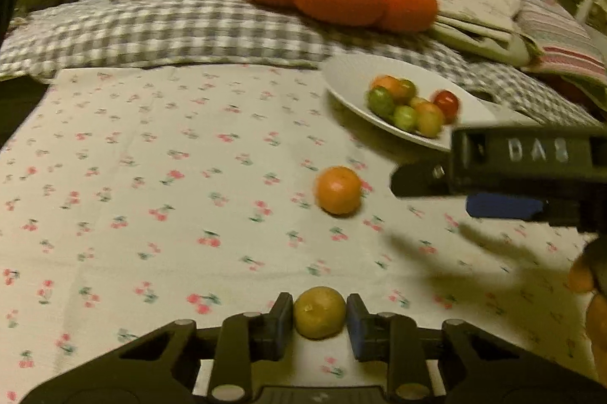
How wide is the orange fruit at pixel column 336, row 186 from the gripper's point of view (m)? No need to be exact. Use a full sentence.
The width of the orange fruit at pixel column 336, row 186 is 0.03 meters.
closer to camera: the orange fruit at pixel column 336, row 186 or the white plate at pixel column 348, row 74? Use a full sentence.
Comparing the orange fruit at pixel column 336, row 186 and the white plate at pixel column 348, row 74, the smaller distance from the camera belongs to the orange fruit.
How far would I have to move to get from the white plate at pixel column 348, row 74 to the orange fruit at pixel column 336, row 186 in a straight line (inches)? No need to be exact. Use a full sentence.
A straight line from the white plate at pixel column 348, row 74 to the orange fruit at pixel column 336, row 186 would be 8 inches long.
